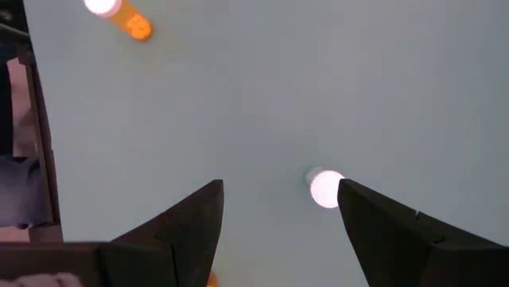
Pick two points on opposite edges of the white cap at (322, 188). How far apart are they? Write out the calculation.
Real size ≈ 2.5 cm
Opposite edges: (319, 204), (327, 169)
Size in the image = sqrt((327 - 319)^2 + (204 - 169)^2) = 36 px
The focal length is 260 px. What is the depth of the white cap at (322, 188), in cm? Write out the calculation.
Distance = focal length * real size / size in the image = 260 * 2.5 / 36 = 18.1 cm
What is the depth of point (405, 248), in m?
0.065
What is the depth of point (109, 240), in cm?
25.4
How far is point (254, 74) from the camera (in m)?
0.240
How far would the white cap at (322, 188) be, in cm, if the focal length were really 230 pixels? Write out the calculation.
Distance = focal length * real size / size in the image = 230 * 2.5 / 36 = 16.0 cm
